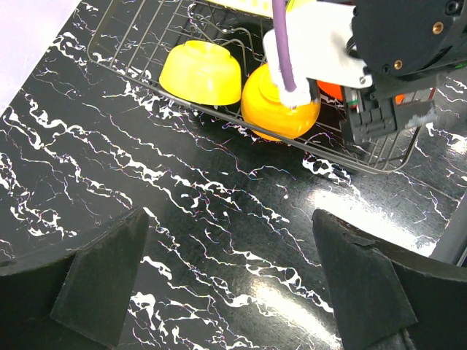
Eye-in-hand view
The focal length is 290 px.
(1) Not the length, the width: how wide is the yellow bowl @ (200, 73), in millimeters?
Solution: 99 millimeters
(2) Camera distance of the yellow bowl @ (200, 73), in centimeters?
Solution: Roughly 33.9 centimeters from the viewpoint.
